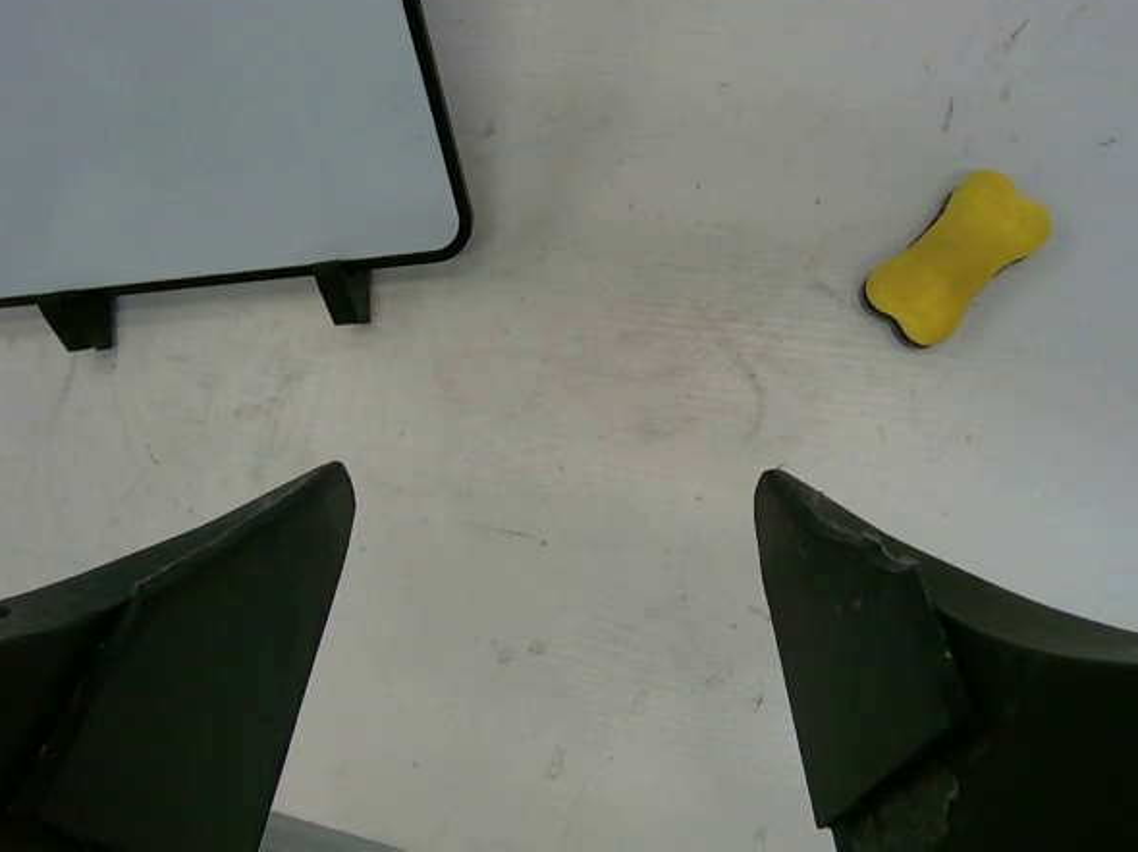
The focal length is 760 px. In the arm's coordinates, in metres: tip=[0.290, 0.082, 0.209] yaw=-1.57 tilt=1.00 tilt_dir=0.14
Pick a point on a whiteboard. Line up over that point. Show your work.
Whiteboard: at (178, 101)
Going straight down, the gripper lands at: (655, 480)
Offset right in the picture ≈ -0.188 m
Offset up in the picture ≈ 0.153 m
Picture right, in the arm's axes = (cos(yaw), sin(yaw)) = (cos(-1.57), sin(-1.57)) = (0.001, -1.000)
Picture up, in the arm's axes = (-sin(yaw), cos(yaw)) = (1.000, 0.001)
Move = offset right · picture right + offset up · picture up = -0.188 · (0.001, -1.000) + 0.153 · (1.000, 0.001) = (0.153, 0.188) m
New position = tip + move = (0.290, 0.082) + (0.153, 0.188) = (0.443, 0.270) m
Length of the move = √(0.153² + 0.188²) = 0.242 m
Already lined up (within 0.02 m)? 0.242 ≥ 0.02, so no
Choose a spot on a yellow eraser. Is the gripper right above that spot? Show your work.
Yellow eraser: at (957, 259)
Going straight down, the gripper lands at: (655, 480)
Offset right in the picture ≈ 0.125 m
Offset up in the picture ≈ 0.090 m
Picture right, in the arm's axes = (cos(yaw), sin(yaw)) = (cos(-1.57), sin(-1.57)) = (0.001, -1.000)
Picture up, in the arm's axes = (-sin(yaw), cos(yaw)) = (1.000, 0.001)
Move = offset right · picture right + offset up · picture up = 0.125 · (0.001, -1.000) + 0.090 · (1.000, 0.001) = (0.090, -0.125) m
New position = tip + move = (0.290, 0.082) + (0.090, -0.125) = (0.380, -0.043) m
Length of the move = √(0.090² + (-0.125)²) = 0.154 m
Lined up (within 0.02 m)? 0.154 ≥ 0.02, so no
